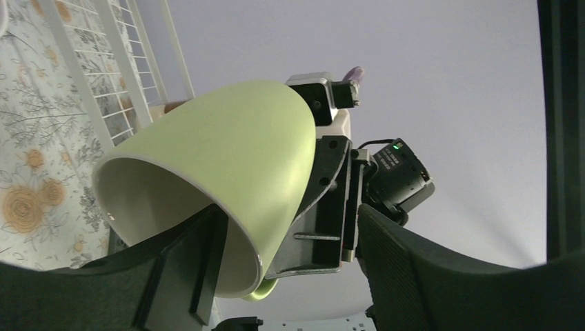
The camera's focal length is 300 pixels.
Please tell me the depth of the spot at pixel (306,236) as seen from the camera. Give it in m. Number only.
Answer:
0.195
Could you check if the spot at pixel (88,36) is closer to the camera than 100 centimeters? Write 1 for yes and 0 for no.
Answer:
1
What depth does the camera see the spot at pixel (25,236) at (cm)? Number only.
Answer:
27.4
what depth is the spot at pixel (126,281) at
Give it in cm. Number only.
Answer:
6.0
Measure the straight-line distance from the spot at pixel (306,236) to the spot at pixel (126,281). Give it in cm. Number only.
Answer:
14.3
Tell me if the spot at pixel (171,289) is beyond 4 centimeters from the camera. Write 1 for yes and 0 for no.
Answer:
1
